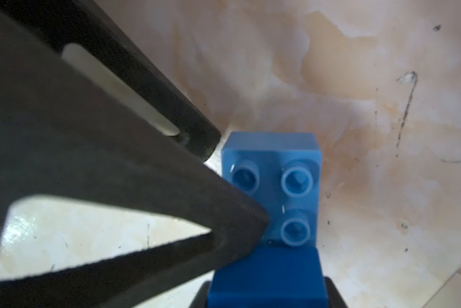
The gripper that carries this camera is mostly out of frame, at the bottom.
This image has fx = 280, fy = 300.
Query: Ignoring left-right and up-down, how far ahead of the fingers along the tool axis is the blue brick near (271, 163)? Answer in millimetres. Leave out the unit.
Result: 11
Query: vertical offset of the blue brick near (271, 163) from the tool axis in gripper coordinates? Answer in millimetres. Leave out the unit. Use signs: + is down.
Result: -43
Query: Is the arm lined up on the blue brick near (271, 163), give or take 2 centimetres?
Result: No
